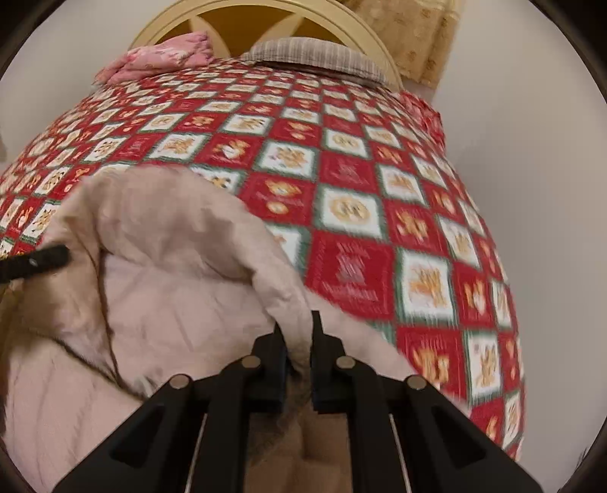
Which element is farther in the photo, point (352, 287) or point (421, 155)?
point (421, 155)

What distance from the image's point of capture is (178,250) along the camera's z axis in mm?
160

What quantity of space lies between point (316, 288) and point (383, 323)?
75mm

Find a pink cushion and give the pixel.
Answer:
[159,61]

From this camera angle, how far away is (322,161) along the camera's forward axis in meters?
0.348

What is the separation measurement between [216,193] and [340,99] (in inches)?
26.31

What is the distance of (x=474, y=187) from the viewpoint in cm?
119.6

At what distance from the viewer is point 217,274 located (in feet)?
0.508

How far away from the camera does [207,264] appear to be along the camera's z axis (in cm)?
15.5

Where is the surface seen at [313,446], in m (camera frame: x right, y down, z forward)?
(0.010, 0.129, 0.120)

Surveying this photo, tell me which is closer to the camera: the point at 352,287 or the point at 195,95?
the point at 352,287

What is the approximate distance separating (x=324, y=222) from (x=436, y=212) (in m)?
0.212

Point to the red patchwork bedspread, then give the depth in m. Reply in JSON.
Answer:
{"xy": [341, 182], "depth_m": 0.324}

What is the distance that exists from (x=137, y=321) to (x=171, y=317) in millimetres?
34

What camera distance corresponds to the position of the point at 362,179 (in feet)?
1.114

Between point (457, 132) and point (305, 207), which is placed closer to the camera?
point (305, 207)

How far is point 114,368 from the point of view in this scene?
0.390 ft

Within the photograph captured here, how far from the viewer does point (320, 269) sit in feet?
0.760

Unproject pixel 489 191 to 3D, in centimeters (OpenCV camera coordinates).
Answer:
(121.0, -42.0, 105.5)
